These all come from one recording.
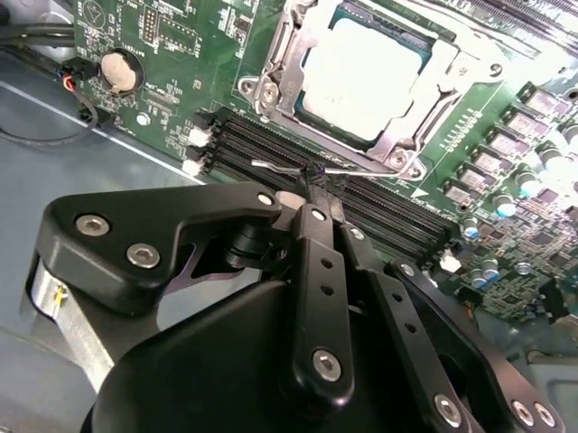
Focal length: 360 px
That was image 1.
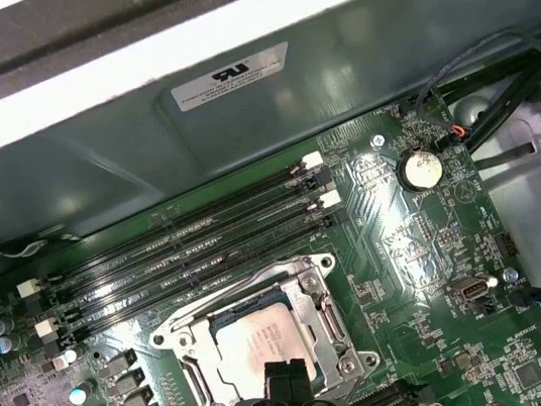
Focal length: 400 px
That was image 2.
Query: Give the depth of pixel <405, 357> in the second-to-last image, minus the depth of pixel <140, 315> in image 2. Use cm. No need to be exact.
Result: -13 centimeters
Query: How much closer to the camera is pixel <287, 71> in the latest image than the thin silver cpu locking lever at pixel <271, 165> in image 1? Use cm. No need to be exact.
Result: 8 centimeters
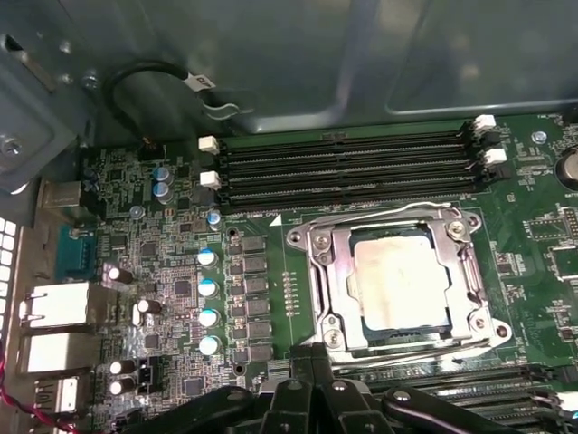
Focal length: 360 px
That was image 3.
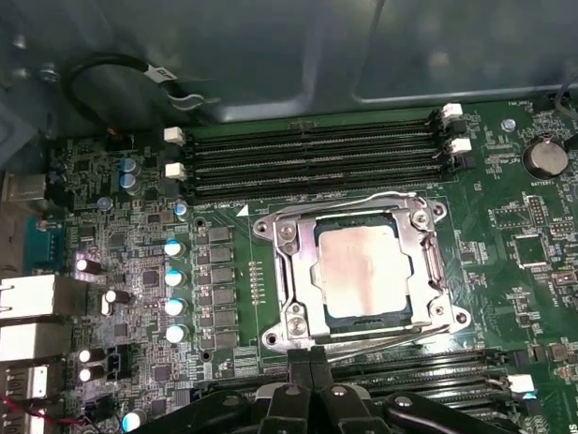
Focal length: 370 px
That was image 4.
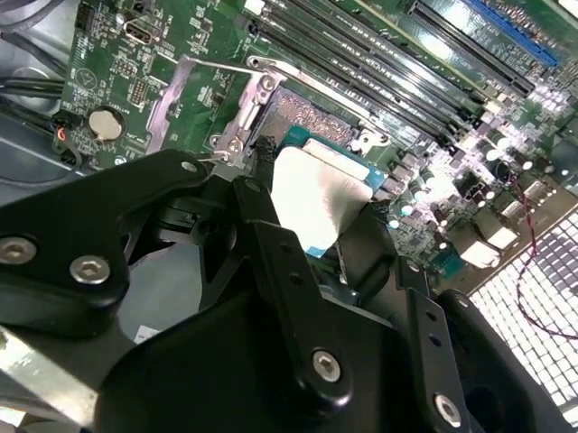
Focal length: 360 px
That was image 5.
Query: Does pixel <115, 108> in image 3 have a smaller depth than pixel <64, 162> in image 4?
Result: yes
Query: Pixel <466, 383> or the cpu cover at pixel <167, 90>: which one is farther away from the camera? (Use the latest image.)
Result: the cpu cover at pixel <167, 90>
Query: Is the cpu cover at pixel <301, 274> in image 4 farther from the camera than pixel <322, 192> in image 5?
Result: yes
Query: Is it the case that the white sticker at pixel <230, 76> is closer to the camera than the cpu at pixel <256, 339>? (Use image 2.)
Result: yes
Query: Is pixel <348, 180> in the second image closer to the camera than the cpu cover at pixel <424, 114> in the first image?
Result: no
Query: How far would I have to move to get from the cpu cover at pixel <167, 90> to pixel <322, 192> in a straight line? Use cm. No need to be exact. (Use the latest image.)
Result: 9 centimeters
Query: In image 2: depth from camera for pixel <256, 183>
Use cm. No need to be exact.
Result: 21 centimeters
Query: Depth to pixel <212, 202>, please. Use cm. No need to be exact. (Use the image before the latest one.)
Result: 20 centimeters
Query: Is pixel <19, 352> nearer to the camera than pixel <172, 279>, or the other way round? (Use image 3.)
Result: pixel <19, 352>
